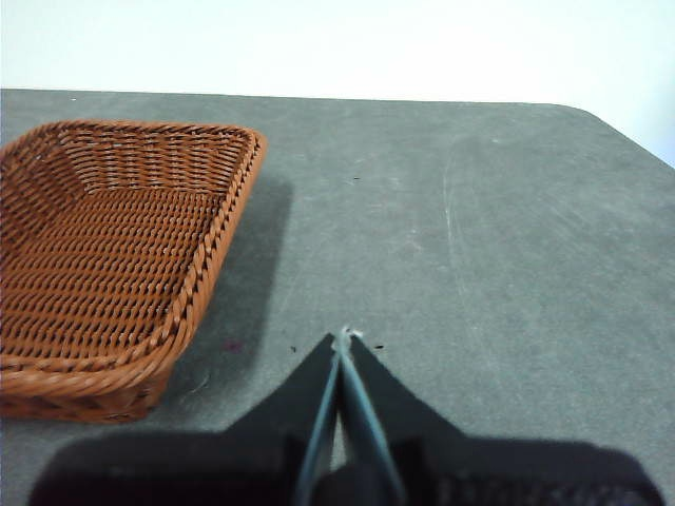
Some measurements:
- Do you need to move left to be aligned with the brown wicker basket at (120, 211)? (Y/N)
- Y
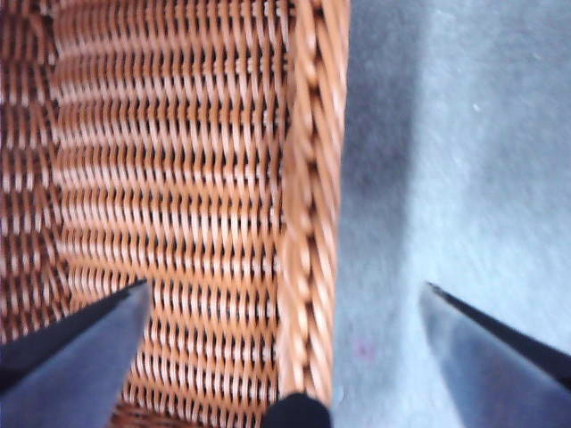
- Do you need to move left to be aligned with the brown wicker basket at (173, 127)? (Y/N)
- Y
